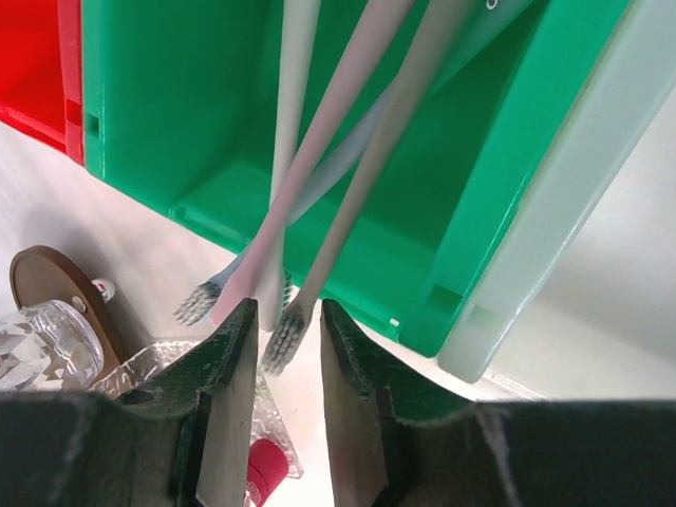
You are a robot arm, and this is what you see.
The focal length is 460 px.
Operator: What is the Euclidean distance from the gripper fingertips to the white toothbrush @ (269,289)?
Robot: approx 0.9cm
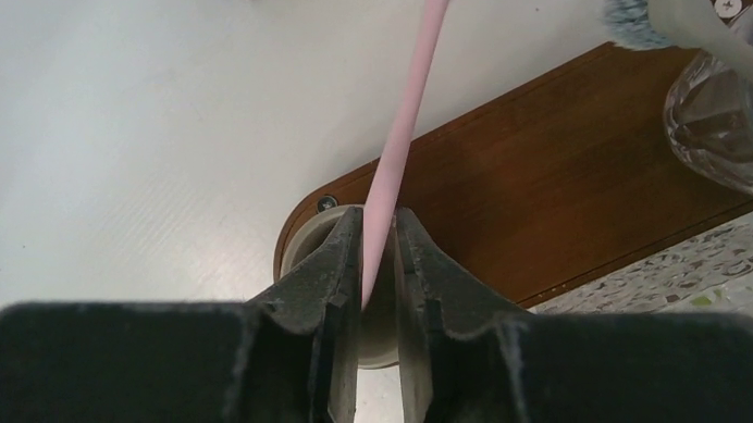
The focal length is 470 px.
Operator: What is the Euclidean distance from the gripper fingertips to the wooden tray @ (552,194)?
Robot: approx 11.7cm
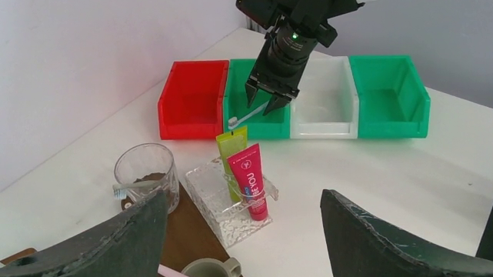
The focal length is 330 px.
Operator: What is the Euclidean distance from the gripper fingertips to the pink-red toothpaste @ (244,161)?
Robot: approx 27.7cm
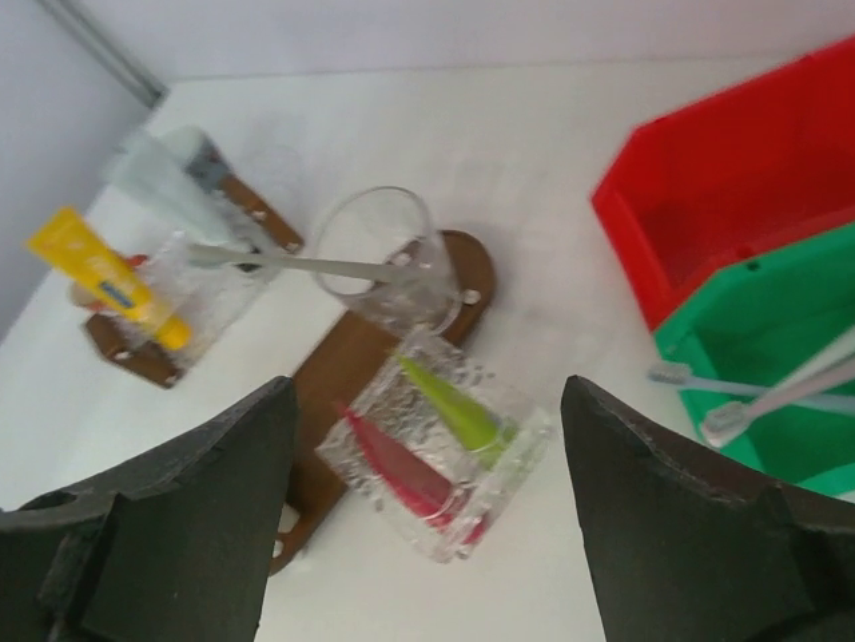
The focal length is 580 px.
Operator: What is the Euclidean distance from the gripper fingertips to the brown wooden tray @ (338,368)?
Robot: approx 30.2cm
